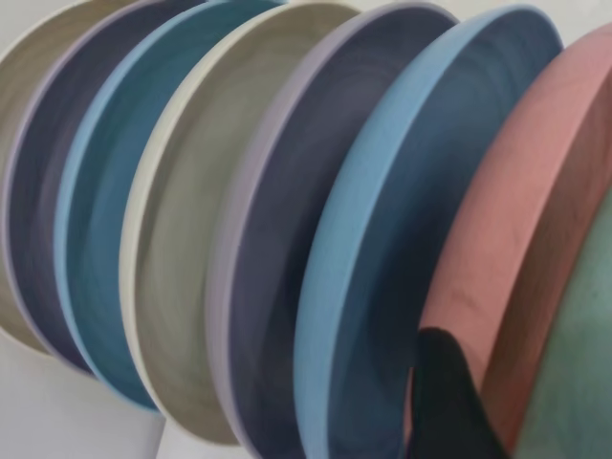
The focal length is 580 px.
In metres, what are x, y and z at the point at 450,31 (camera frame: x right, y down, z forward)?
(0.041, -0.060, 0.173)

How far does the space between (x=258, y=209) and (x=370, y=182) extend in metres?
0.041

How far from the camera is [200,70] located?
19.3 centimetres

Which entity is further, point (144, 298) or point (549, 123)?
point (144, 298)

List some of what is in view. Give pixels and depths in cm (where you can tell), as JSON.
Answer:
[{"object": "green plate", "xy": [579, 382]}, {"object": "salmon-pink plate", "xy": [508, 250], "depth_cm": 12.9}]

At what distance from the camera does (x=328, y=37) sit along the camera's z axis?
184 mm

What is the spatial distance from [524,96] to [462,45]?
0.022 metres

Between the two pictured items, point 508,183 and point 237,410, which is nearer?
point 508,183

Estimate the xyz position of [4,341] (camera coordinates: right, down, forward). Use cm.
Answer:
(-16.2, 5.6, 31.1)

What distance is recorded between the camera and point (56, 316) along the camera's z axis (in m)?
0.242

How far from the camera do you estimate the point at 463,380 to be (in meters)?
0.104

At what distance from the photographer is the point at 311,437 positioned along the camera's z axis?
0.165 meters

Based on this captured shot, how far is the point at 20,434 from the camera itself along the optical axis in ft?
1.085

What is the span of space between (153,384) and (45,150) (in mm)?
104

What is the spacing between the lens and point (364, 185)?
152 mm

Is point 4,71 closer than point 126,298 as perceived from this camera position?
No

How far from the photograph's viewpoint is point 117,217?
0.731 feet

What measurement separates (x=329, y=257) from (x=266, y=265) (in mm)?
36
